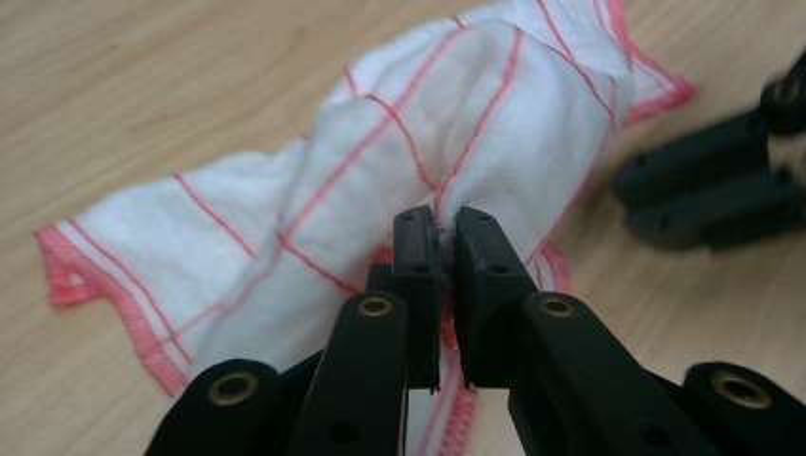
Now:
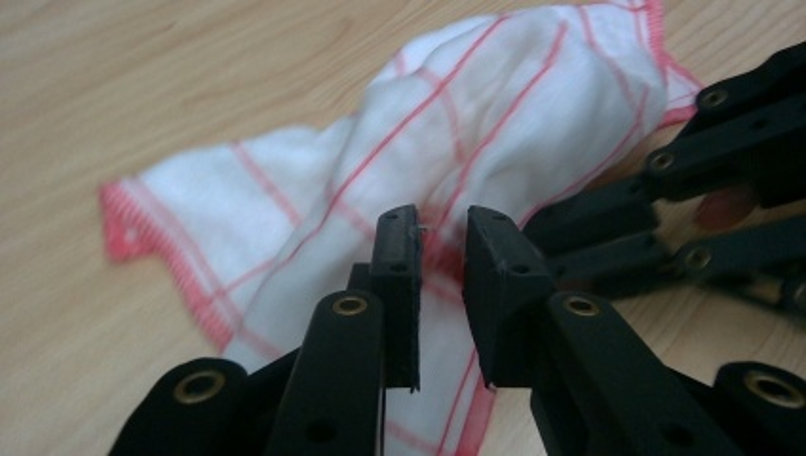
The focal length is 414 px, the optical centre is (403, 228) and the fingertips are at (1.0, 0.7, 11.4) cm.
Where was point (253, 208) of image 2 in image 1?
[203, 243]
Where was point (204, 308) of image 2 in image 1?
[156, 353]
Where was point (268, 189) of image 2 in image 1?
[218, 222]
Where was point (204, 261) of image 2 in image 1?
[154, 302]
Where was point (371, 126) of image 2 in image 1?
[322, 156]
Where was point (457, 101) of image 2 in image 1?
[413, 125]
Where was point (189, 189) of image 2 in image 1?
[134, 227]
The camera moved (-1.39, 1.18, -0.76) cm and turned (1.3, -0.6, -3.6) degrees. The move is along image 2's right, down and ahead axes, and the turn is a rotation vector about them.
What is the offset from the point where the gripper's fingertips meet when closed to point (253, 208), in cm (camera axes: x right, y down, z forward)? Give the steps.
Same point in image 1: (203, 243)
Lens distortion: small
With the camera's turn undone = (203, 243) rotated by (-1.3, 0.6, 3.6) degrees = (207, 240)
Parallax in x = 207 - 253 = -46 px
Pixels from centre = 207 - 403 = -196 px
Depth = (focal length * move right - pixels from centre * move ahead) / parallax = (414 * (-1.39) - (-196) * (-0.76)) / (-46) = (-575.46 - 148.96) / (-46) = -724.42 / (-46) = 15.7 cm
Right of the camera = (x - centre x) * depth / focal length = (253 - 403) * 15.7 / 414 = -5.7 cm
Down from the camera = (y - centre y) * depth / focal length = (208 - 228) * 15.7 / 414 = -0.8 cm
Offset = (right, down, depth) - fingertips = (-5.7, -0.8, 15.7) - (1.0, 0.7, 11.4) = (-6.7, -1.5, 4.3) cm
Between the fingers? no
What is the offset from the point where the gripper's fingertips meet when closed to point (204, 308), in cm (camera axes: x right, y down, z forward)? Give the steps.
Same point in image 1: (156, 353)
Lens distortion: small
With the camera's turn undone = (156, 353) rotated by (-1.3, 0.6, 3.6) degrees = (153, 347)
Parallax in x = 153 - 204 = -51 px
Pixels from centre = 153 - 403 = -250 px
Depth = (focal length * move right - pixels from centre * move ahead) / parallax = (414 * (-1.39) - (-250) * (-0.76)) / (-51) = (-575.46 - 190) / (-51) = -765.46 / (-51) = 15.0 cm
Right of the camera = (x - centre x) * depth / focal length = (204 - 403) * 15.0 / 414 = -7.2 cm
Down from the camera = (y - centre y) * depth / focal length = (308 - 228) * 15.0 / 414 = 2.9 cm
Offset = (right, down, depth) - fingertips = (-7.2, 2.9, 15.0) - (1.0, 0.7, 11.4) = (-8.2, 2.2, 3.6) cm
Between the fingers? no
